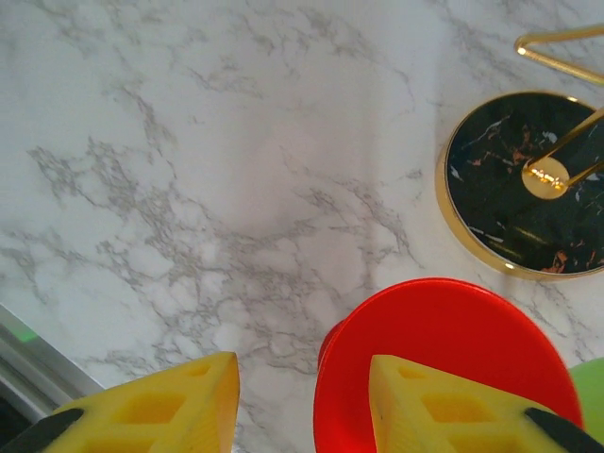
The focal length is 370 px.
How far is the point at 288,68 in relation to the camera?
0.344 m

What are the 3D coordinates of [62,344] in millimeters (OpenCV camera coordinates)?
(-186, 90, 287)

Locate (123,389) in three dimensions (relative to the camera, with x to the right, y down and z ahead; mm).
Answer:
(-35, 31, 72)

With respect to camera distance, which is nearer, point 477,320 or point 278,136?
point 477,320

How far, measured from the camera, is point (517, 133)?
0.961ft

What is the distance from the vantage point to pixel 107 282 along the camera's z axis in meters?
0.298

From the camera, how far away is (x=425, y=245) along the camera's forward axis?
29.4cm

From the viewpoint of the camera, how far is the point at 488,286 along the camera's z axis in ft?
0.930

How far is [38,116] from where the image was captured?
13.51 inches

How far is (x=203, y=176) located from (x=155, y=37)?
160mm

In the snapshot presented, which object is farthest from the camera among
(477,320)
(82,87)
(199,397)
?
(82,87)

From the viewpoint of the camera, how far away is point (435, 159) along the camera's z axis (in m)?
0.313

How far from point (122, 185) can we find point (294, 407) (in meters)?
0.231

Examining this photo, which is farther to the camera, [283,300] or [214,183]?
[214,183]

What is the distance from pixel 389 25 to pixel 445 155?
0.500 ft

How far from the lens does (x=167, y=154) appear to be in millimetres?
326

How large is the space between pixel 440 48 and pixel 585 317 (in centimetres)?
25.7
